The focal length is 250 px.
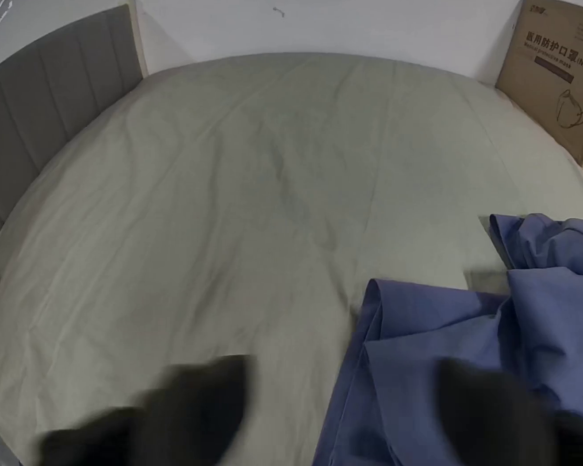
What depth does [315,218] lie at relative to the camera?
0.815 ft

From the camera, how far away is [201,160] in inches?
12.99

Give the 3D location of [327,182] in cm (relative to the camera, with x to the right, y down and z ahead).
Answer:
(4.0, -5.8, 28.2)

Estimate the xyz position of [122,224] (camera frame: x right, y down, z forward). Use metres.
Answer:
(-0.207, -0.013, 0.268)

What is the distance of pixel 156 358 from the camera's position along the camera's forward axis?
170 millimetres

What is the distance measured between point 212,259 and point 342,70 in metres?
0.64

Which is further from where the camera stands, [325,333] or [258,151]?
[258,151]

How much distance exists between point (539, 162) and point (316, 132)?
465 mm

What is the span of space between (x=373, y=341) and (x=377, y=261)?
78 millimetres

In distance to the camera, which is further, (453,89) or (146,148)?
(453,89)

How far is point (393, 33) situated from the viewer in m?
0.70

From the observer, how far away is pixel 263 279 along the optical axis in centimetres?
20.9

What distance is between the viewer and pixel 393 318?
0.17m

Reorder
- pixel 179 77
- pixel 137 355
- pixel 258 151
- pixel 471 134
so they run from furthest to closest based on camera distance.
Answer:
pixel 179 77 → pixel 471 134 → pixel 258 151 → pixel 137 355

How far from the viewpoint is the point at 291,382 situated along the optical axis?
0.15 m

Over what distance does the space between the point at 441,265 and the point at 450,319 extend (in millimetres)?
60

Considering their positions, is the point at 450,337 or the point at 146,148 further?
the point at 146,148

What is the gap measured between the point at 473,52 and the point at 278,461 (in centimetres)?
126.2

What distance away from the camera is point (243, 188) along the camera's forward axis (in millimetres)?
284

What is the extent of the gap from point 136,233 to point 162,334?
0.425 ft

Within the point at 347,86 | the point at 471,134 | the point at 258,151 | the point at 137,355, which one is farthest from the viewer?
the point at 347,86

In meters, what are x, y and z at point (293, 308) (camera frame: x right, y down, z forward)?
(0.001, 0.058, 0.190)

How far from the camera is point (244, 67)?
66.2 cm
